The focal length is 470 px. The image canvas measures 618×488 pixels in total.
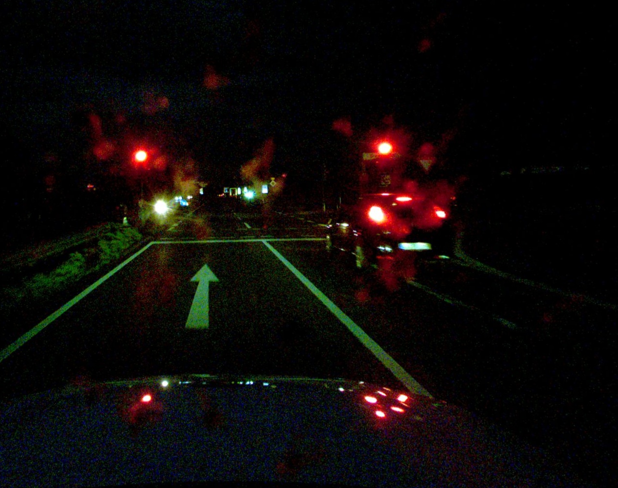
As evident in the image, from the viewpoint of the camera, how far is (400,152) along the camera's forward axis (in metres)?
29.6

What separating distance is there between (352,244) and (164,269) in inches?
149

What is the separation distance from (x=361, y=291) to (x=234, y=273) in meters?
2.51

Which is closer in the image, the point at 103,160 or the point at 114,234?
the point at 114,234

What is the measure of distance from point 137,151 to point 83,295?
14.3 m

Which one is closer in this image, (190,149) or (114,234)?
(114,234)

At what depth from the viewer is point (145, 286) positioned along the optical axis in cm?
748

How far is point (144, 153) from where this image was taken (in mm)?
19643

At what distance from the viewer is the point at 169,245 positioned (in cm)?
1351

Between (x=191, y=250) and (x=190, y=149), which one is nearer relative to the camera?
(x=191, y=250)

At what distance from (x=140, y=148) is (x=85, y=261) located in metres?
12.6

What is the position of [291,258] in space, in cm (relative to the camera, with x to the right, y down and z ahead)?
(-38, 33, 1094)

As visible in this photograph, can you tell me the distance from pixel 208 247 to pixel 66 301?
6879 millimetres

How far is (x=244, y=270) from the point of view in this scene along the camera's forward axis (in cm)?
934

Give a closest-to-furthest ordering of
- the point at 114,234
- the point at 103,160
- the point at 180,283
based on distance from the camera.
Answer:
the point at 180,283 < the point at 114,234 < the point at 103,160

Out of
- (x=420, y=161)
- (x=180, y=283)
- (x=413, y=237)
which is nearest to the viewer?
(x=180, y=283)

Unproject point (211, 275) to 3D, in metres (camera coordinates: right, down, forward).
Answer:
(-1.75, 0.59, 8.57)

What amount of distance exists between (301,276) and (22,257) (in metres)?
4.76

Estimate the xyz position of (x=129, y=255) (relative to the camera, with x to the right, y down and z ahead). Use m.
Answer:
(-4.44, 0.33, 11.27)

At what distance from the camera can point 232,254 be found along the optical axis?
38.0 feet

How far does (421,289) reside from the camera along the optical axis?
7.78m

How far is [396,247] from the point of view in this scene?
8.71 metres

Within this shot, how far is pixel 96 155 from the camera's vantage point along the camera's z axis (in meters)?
42.6
